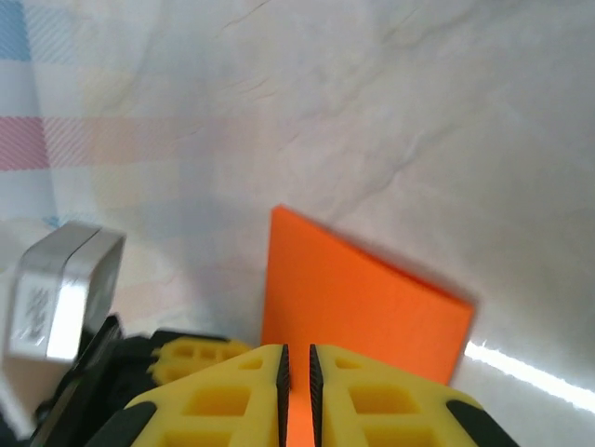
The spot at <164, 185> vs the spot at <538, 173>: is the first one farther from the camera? Yes
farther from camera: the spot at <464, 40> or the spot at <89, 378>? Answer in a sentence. Ranking the spot at <464, 40> and the spot at <89, 378> by depth, the farther comes out as the spot at <89, 378>.
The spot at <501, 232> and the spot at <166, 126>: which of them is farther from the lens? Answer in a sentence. Looking at the spot at <501, 232> and the spot at <166, 126>, the one further back is the spot at <166, 126>.
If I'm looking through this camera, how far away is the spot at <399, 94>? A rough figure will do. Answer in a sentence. The scene depth at the spot at <399, 94> is 0.11 meters.
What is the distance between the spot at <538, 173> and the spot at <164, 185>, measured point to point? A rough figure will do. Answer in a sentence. Going straight from the spot at <538, 173> to the spot at <164, 185> covers 0.23 meters.
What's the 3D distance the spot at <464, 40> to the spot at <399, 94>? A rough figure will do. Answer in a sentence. The estimated distance from the spot at <399, 94> to the spot at <464, 40> is 0.02 meters.
